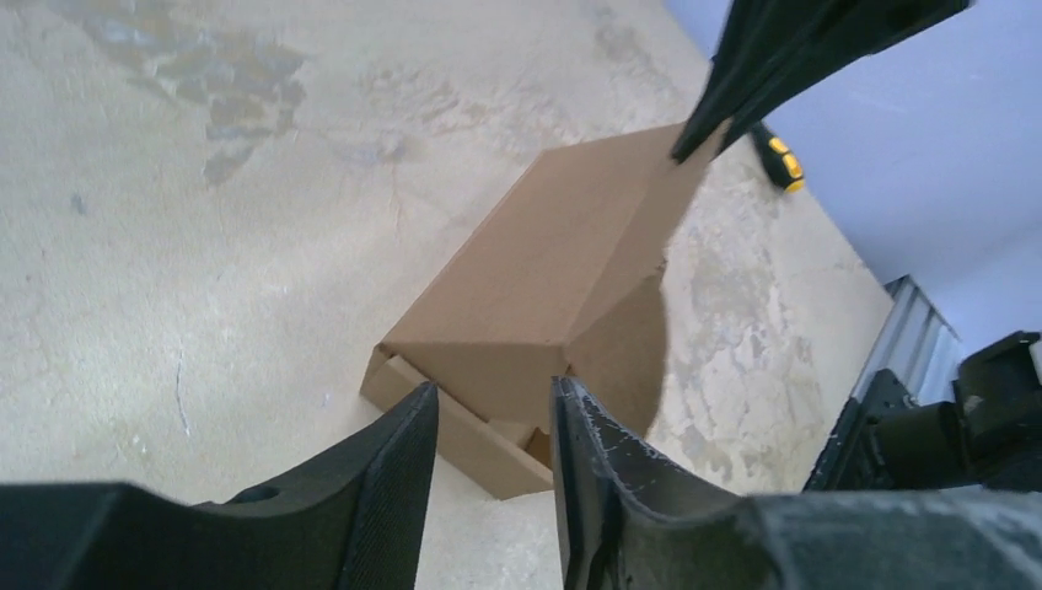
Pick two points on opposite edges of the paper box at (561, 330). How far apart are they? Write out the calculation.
True span ≈ 18.3 cm
Edges: (450, 462), (715, 149)
Span in pixels = sqrt((715 - 450)^2 + (462 - 149)^2) = 410 px
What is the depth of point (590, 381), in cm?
17.8
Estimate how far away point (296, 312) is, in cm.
25.9
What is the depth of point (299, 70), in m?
0.323
